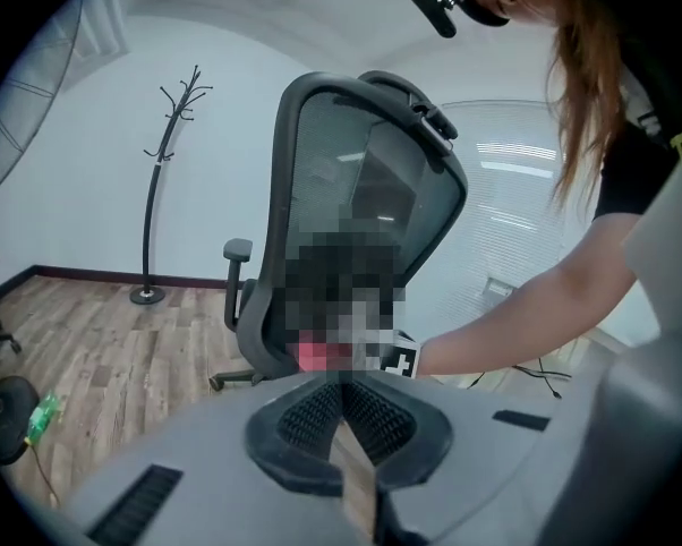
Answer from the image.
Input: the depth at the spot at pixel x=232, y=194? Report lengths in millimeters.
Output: 1229 mm
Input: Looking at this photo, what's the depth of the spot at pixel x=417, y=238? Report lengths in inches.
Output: 18.0 in
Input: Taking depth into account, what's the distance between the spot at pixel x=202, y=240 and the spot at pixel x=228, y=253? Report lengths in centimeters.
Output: 120.9 cm
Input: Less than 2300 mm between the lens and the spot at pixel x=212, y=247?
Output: Yes
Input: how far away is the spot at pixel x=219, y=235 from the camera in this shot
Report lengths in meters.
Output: 1.286 m
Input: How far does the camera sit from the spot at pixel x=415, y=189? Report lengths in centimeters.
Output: 35.8 cm
